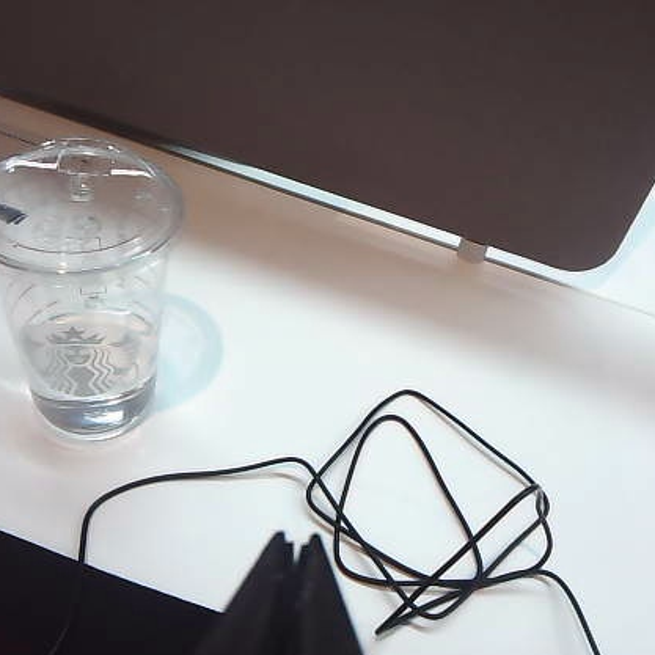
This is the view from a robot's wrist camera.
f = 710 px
depth reading for the cup at (69, 219):
0.32 metres
the cup at (69, 219) long side:
0.15 metres
required jaw opening for the cup at (69, 219):
0.08 metres
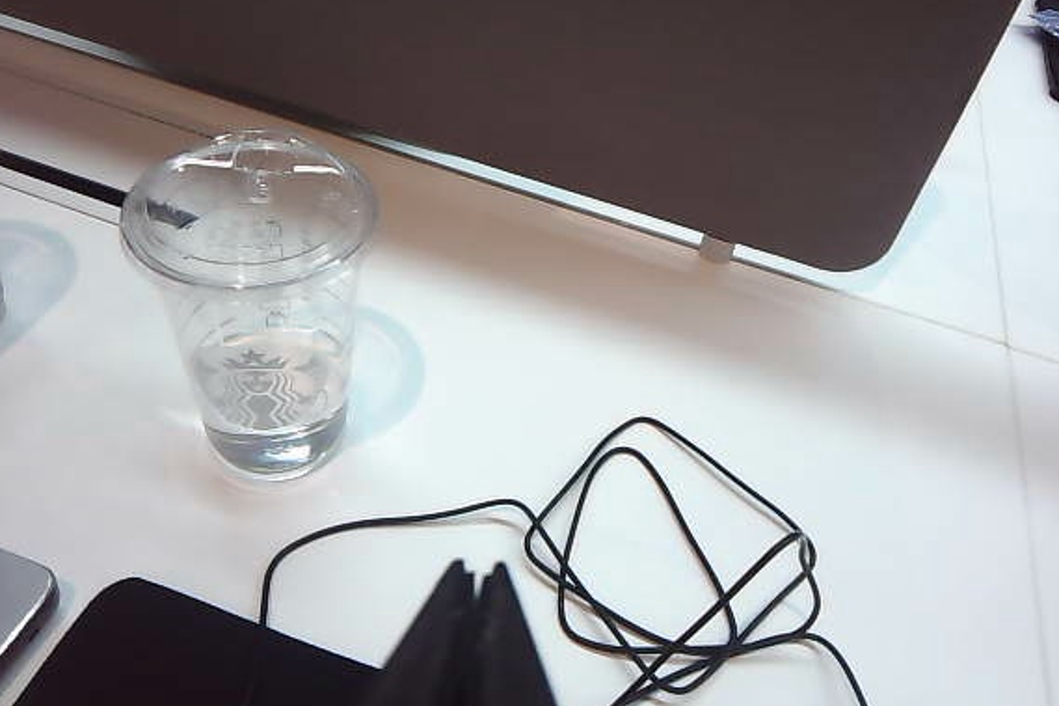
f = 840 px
depth reading for the cup at (250, 226):
0.33 metres
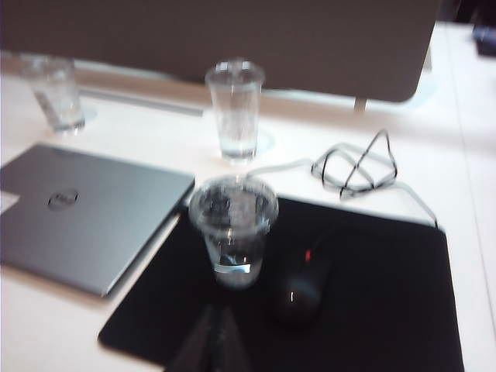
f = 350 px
depth reading for the cup at (233, 209):
0.37 metres
